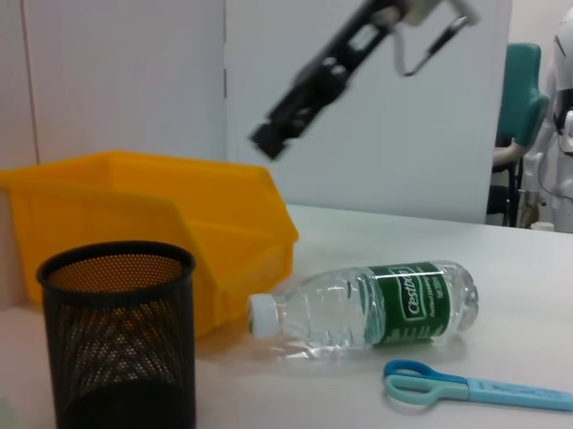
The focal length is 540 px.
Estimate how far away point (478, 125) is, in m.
0.75
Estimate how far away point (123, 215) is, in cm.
40.2
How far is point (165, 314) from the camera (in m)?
0.29
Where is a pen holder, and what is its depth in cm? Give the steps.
Location: (117, 332)
Edges: (47, 335), (194, 334)
Apparent span = sqrt((194 - 47)**2 + (335 - 334)**2) = 147 px
Real span ~ 7.7 cm
Depth = focal length * real span / apparent span = 540 * 7.7 / 147 = 28.3 cm
